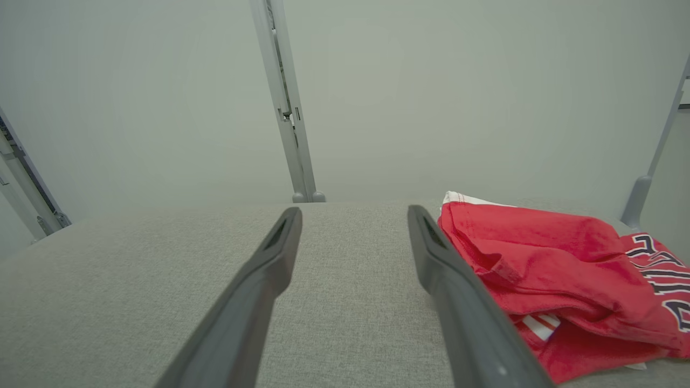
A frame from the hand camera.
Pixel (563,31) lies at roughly 0.580 m from the camera.
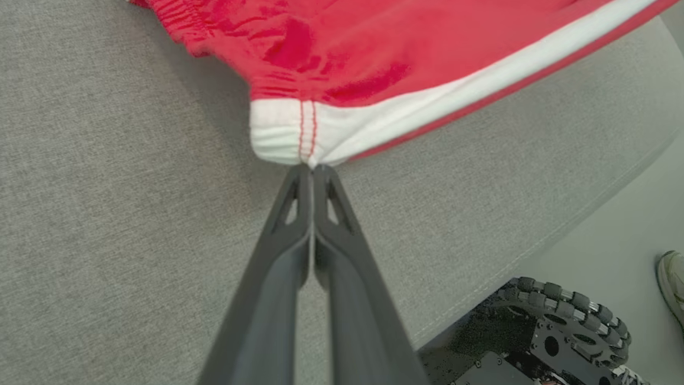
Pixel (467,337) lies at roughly 0.619 m from the camera.
